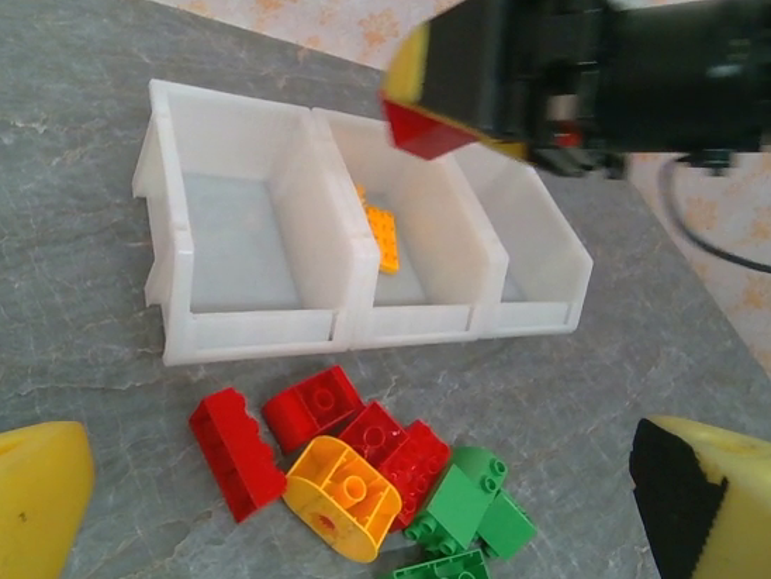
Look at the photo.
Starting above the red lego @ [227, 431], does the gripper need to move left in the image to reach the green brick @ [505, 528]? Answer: no
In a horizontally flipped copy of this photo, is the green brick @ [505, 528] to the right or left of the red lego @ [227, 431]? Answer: left
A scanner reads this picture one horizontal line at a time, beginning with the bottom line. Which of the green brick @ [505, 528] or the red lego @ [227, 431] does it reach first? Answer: the green brick
